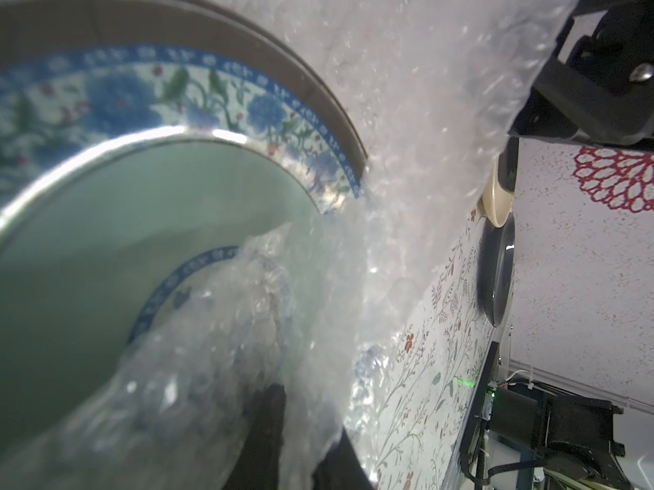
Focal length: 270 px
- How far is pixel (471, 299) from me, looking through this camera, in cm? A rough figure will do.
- The camera sees pixel (471, 299) at a depth of 35 cm.
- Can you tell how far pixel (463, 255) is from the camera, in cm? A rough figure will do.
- The camera is separated from pixel (463, 255) by 29 cm.
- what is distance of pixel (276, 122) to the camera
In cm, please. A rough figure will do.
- The z-distance from the camera to pixel (276, 122) is 9 cm.
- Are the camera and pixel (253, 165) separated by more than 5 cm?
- Yes.
